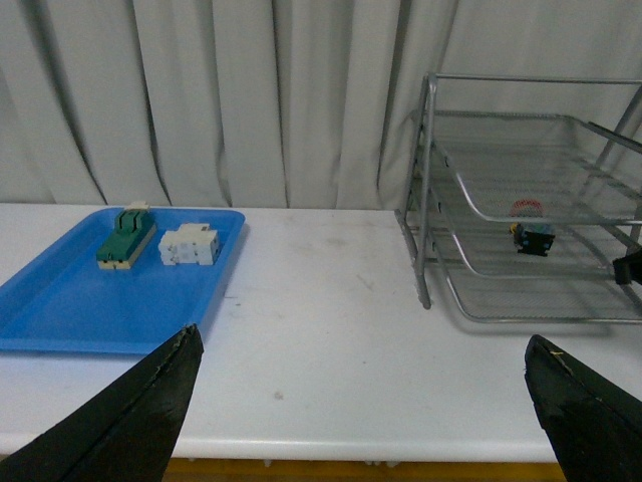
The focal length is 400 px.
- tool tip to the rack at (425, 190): 410 mm
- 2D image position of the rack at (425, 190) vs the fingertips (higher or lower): higher
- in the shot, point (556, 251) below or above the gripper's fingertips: above
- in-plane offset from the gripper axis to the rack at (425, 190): 119 mm to the right and 113 mm down
